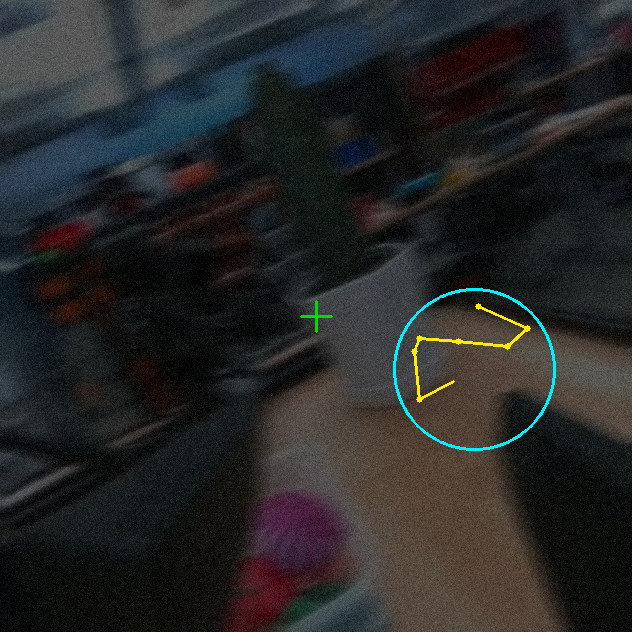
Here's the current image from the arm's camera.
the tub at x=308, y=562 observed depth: 32.8 centimeters
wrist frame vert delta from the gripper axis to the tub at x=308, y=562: down by 19.1 centimeters
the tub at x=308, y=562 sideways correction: left by 2.1 centimeters
